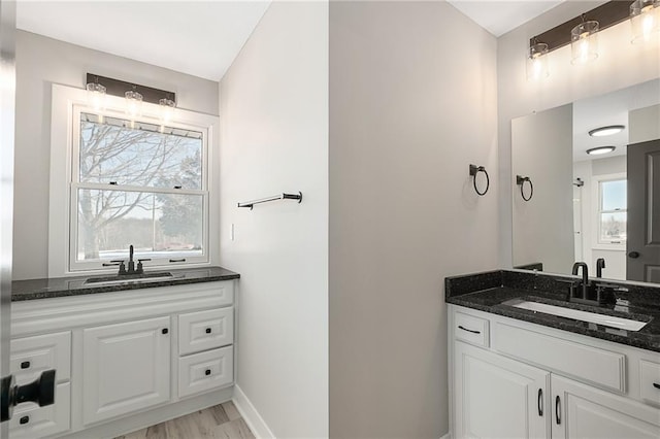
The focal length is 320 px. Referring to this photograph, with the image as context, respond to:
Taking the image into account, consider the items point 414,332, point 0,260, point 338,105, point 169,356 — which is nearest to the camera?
point 0,260

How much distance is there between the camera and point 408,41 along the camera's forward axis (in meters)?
1.65

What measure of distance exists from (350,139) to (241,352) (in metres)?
1.75

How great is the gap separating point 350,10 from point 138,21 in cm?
151

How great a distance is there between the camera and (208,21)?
2.04 metres

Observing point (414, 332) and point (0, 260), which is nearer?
point (0, 260)

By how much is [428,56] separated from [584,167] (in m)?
1.10

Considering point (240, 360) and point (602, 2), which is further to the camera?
point (240, 360)

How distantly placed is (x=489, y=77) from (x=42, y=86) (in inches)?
120

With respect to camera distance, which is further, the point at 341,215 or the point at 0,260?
the point at 341,215

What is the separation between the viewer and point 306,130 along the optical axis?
1.49m

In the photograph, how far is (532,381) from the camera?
144 centimetres

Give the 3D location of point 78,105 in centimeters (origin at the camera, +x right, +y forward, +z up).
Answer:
(-182, 229, 82)

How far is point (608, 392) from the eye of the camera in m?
1.23

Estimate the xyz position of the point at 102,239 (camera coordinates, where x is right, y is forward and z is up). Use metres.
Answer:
(-1.73, 2.40, -0.15)

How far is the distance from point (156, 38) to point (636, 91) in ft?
9.59

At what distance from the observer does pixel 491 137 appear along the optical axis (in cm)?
213

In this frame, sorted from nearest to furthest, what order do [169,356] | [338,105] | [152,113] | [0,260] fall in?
[0,260] < [338,105] < [169,356] < [152,113]

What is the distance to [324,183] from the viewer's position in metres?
1.36

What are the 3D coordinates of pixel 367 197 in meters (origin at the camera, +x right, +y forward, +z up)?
(0.17, 1.46, 0.10)

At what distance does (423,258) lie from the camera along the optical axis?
169 cm

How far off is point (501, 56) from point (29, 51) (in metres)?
3.21

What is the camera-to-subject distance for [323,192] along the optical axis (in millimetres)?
1363
